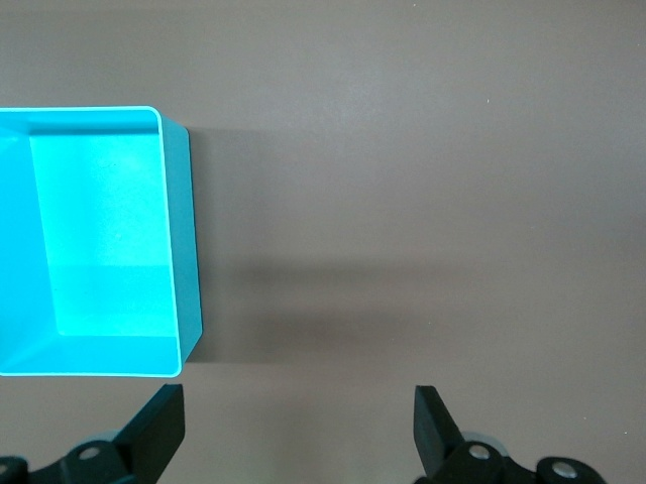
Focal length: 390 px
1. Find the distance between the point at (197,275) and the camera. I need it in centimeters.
approximately 55.9 centimeters
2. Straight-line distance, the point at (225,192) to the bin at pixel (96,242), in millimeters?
approximately 205 millimeters
